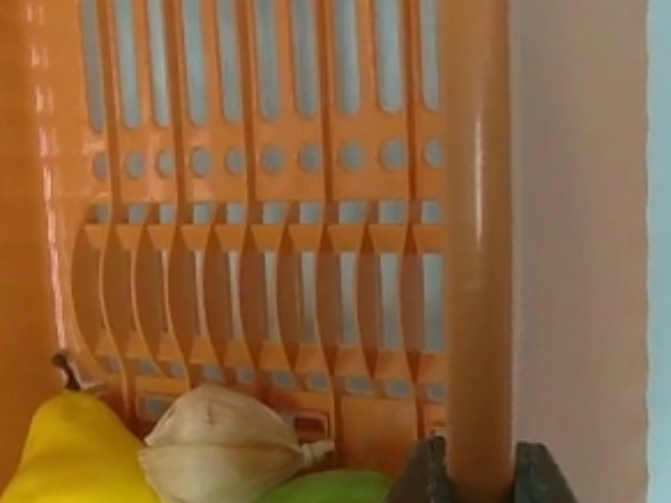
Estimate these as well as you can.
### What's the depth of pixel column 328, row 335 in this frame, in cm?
From the viewpoint of this photo, pixel column 328, row 335 is 30.3 cm away.

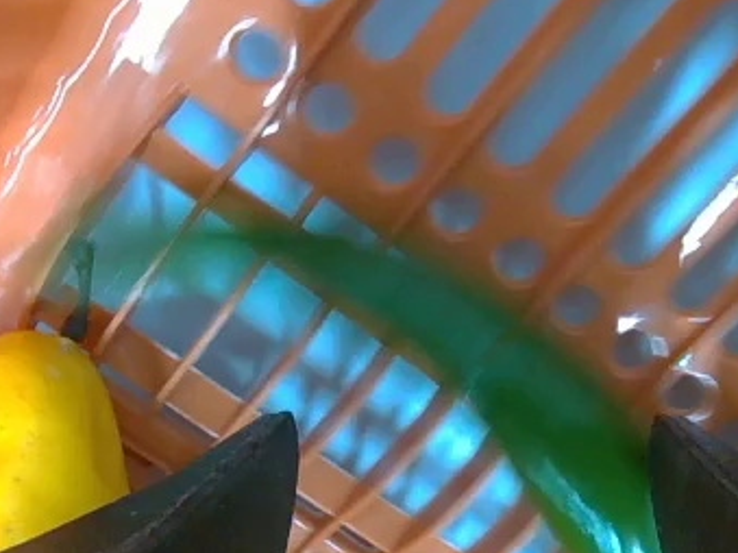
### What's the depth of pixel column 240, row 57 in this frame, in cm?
From the viewpoint of this photo, pixel column 240, row 57 is 17.1 cm away.

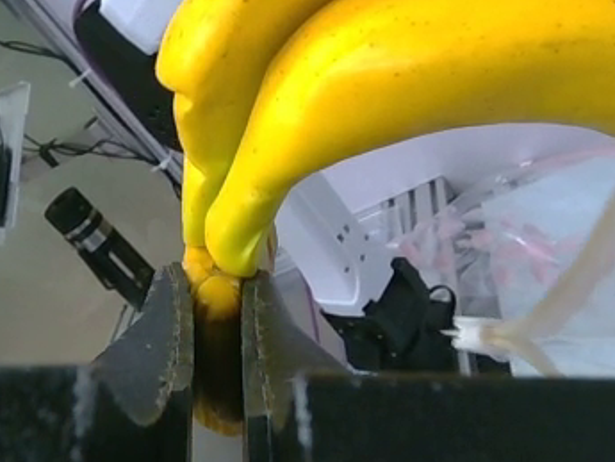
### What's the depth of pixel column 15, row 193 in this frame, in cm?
From the viewpoint of this photo, pixel column 15, row 193 is 73.8 cm away.

